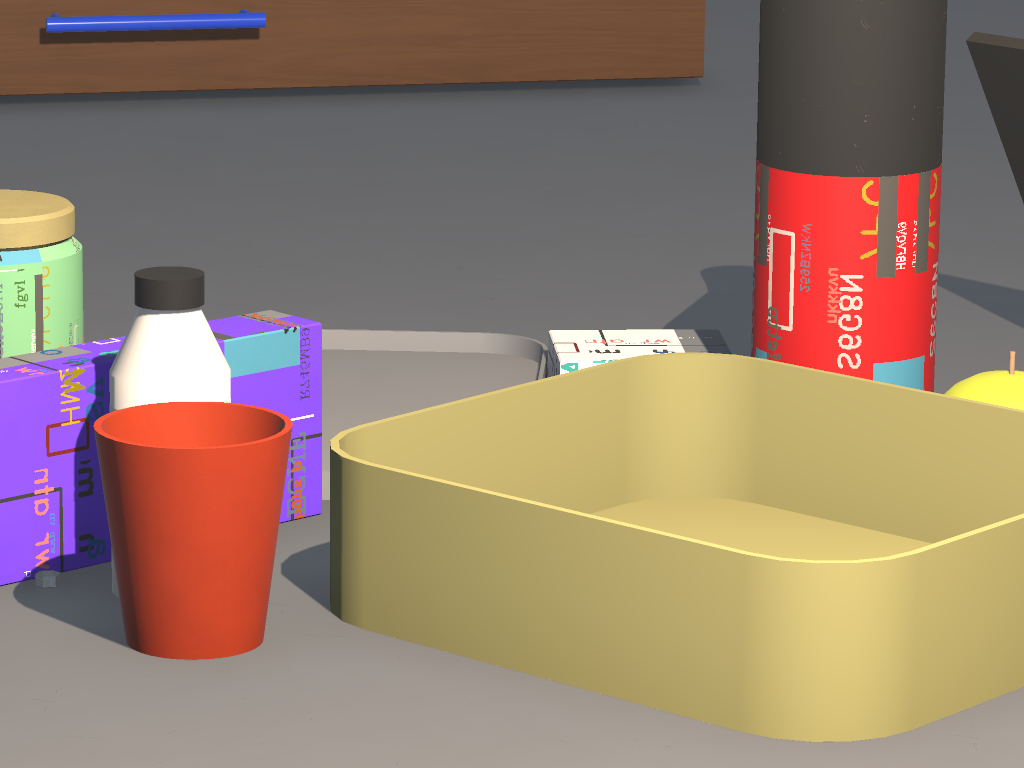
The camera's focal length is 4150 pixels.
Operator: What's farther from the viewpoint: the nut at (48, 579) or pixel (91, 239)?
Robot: pixel (91, 239)
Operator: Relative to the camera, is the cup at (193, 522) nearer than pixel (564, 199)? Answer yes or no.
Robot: Yes.
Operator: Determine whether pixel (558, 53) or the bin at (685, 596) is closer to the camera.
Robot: bin at (685, 596)
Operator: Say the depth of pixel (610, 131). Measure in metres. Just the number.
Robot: 2.9
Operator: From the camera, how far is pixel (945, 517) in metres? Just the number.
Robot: 1.9
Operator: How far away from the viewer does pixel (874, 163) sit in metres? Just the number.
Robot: 1.9
